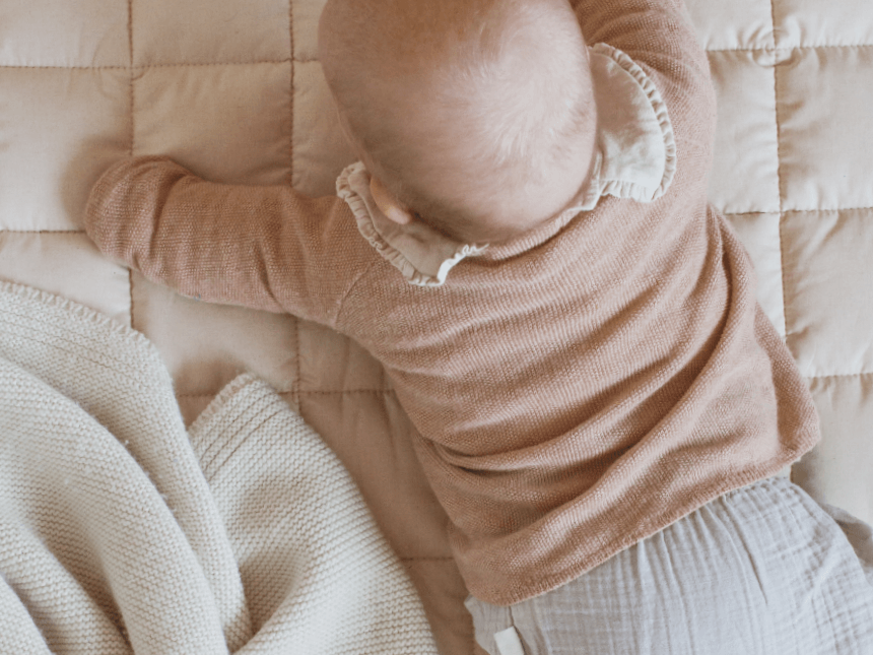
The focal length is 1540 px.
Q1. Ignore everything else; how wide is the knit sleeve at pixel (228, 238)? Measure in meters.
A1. 0.062 m

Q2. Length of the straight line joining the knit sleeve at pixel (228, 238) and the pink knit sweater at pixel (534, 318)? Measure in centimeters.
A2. 16.9 cm

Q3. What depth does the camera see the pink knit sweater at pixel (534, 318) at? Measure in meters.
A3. 0.758 m

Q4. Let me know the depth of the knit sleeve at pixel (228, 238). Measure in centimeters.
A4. 80.7 cm

